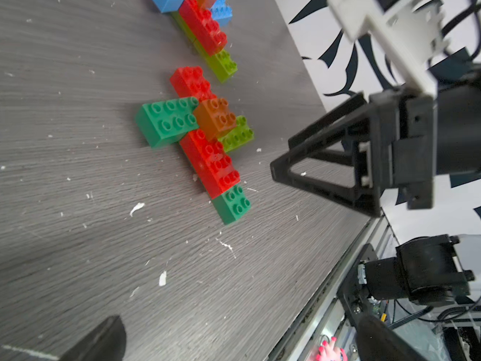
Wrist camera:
<question>Could you tell me the width of the small orange-brown square brick near [216, 120]?
A) 13.7 centimeters
B) 3.7 centimeters
C) 7.1 centimeters
D) 26.1 centimeters</question>
<answer>B)</answer>
<question>Can you tell how far the dark green lego brick near [165, 120] is from the camera?
A) 22.7 centimeters
B) 36.1 centimeters</question>
<answer>A)</answer>
<question>What's the camera depth reading for the small orange-brown square brick near [216, 120]?
A) 75.2 centimeters
B) 42.9 centimeters
C) 14.0 centimeters
D) 24.5 centimeters</question>
<answer>D)</answer>
